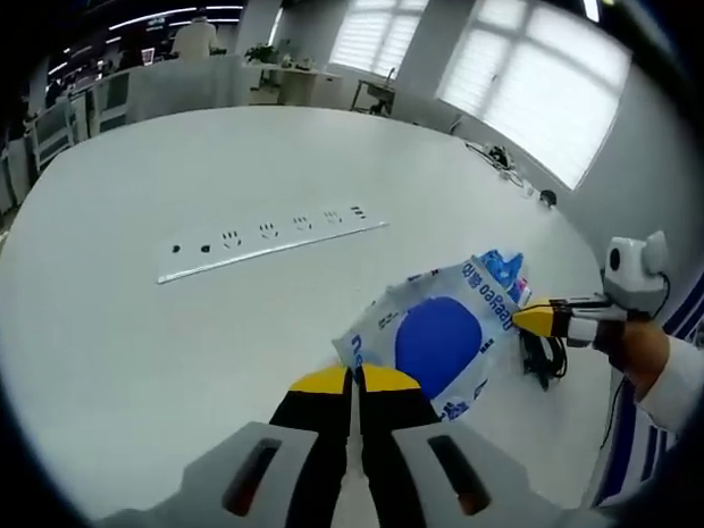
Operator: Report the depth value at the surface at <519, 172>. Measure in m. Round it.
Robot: 1.20 meters
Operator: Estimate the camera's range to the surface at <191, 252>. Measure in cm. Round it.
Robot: 20 centimeters
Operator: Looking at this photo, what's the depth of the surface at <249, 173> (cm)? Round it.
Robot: 32 centimeters
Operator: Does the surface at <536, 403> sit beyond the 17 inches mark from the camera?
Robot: no
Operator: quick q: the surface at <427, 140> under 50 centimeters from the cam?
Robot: no
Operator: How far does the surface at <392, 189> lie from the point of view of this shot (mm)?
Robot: 404 millimeters
